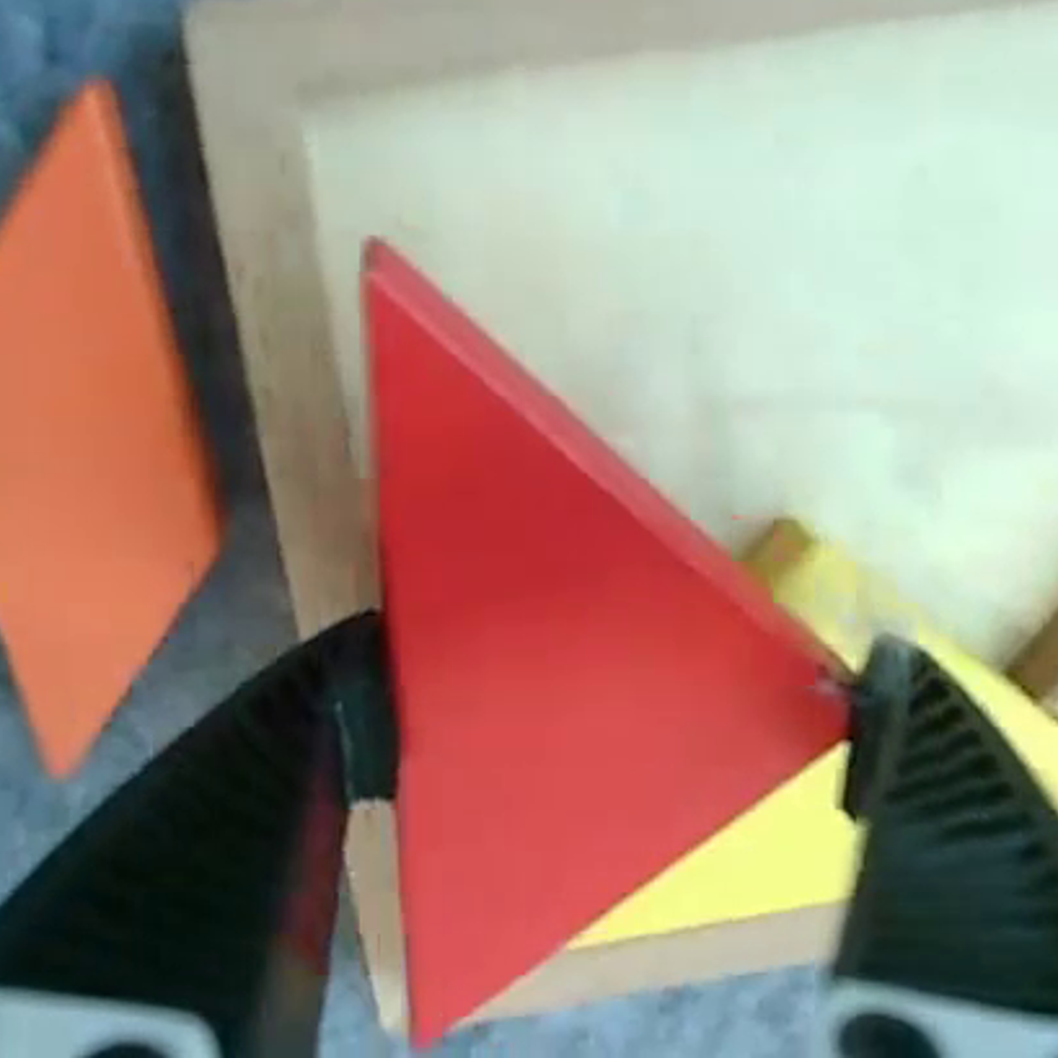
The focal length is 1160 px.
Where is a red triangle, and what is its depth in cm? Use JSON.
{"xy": [547, 622], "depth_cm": 11.2}
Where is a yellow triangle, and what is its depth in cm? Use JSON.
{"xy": [821, 831], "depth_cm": 14.4}
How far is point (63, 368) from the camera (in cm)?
11.5
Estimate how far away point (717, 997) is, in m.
0.163
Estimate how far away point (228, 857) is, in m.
0.091
